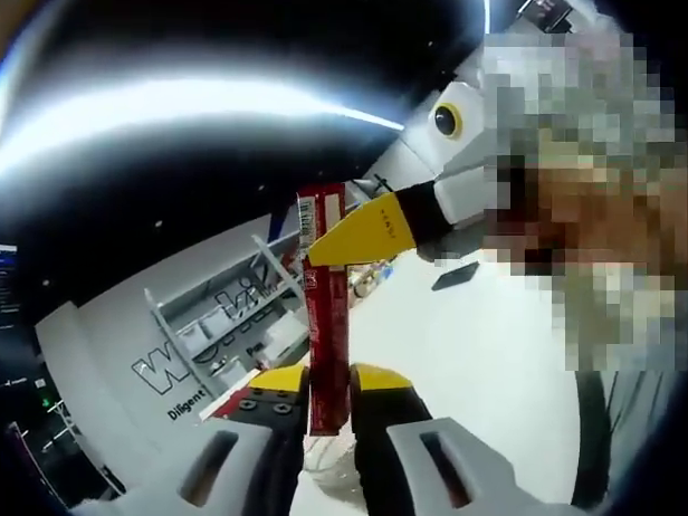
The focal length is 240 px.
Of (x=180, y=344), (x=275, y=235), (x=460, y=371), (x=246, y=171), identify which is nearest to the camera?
(x=460, y=371)

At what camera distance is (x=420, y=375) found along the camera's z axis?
0.37 m

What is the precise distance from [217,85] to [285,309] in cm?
281.1

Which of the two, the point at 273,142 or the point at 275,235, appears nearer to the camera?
the point at 273,142

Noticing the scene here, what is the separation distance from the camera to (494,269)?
484 millimetres

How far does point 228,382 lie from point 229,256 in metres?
1.87

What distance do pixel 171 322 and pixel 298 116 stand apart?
285.7cm

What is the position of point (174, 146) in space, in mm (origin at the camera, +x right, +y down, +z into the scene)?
(-1502, -996, 1526)

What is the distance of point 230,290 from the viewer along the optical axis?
2.80 metres

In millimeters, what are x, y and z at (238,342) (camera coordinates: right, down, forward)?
(-1267, 1020, 2516)

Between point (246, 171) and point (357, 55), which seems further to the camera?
point (246, 171)

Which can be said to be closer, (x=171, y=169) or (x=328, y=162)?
(x=171, y=169)

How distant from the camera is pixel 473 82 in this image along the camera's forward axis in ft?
10.25

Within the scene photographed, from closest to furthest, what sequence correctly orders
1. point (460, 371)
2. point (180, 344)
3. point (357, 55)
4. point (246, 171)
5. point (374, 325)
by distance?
point (460, 371) < point (374, 325) < point (180, 344) < point (357, 55) < point (246, 171)

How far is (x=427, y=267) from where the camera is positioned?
100.3 centimetres

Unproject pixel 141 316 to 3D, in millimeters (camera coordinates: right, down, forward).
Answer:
(-2285, 669, 1865)

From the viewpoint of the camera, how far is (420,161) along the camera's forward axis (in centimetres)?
456.5

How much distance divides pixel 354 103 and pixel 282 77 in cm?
150.0

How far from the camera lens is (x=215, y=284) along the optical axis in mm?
2423

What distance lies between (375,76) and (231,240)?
10.553 ft

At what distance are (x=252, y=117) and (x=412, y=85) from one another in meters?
3.13

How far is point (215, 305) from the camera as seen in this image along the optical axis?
256.1 cm

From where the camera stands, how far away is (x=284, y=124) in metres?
2.43
